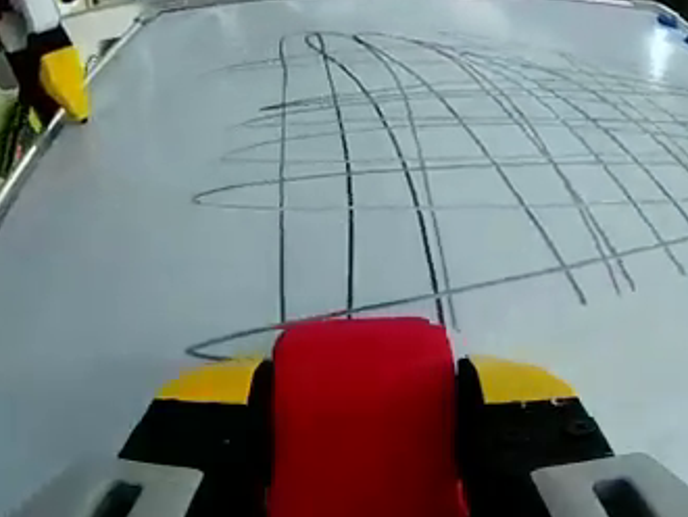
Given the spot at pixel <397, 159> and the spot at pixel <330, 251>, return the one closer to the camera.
spot at pixel <330, 251>
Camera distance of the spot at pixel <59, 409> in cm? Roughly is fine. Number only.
13
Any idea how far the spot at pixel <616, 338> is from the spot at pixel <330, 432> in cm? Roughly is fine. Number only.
11
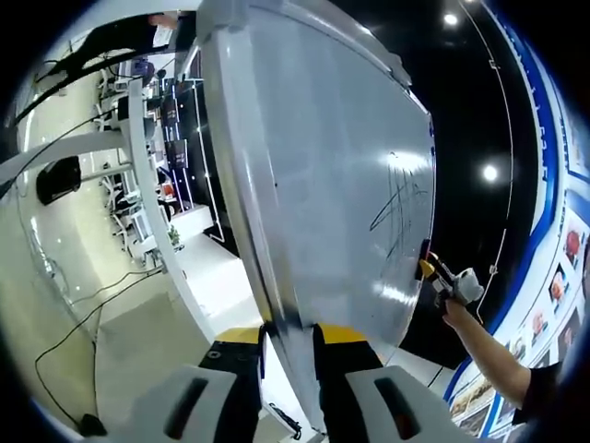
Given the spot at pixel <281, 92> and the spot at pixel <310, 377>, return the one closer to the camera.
spot at pixel <281, 92>
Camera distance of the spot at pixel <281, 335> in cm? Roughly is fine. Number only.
9
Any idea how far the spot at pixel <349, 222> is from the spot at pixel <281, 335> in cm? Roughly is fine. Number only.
8
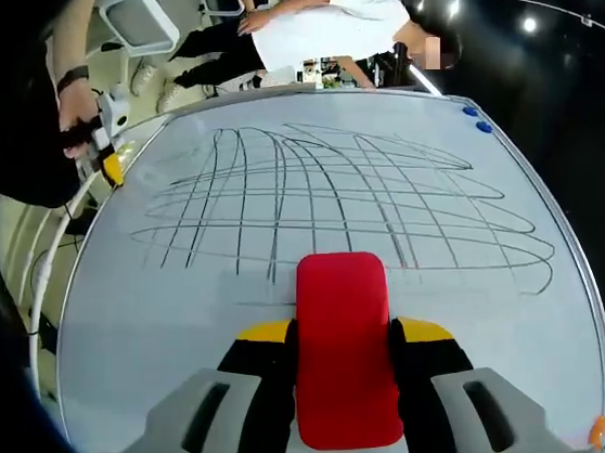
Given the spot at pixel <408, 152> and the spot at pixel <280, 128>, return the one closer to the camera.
spot at pixel <408, 152>
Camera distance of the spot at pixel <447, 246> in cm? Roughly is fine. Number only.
14
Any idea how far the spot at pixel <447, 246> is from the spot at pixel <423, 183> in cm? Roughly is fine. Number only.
7
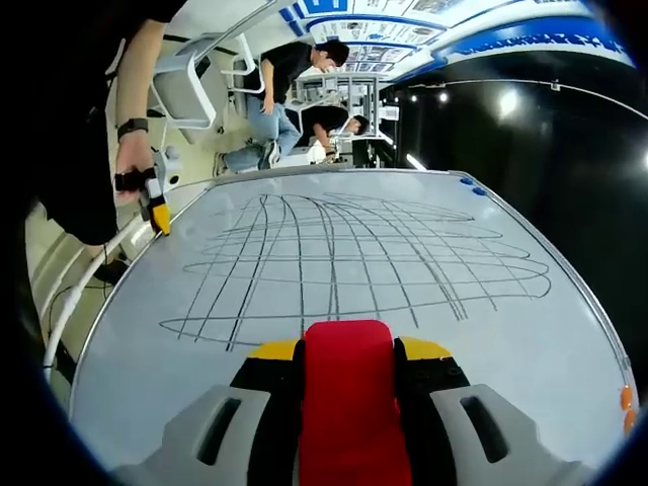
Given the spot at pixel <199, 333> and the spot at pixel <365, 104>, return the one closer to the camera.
spot at pixel <199, 333>
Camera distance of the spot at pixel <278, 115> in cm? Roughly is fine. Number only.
130
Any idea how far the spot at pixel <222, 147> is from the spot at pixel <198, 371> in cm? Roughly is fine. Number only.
191
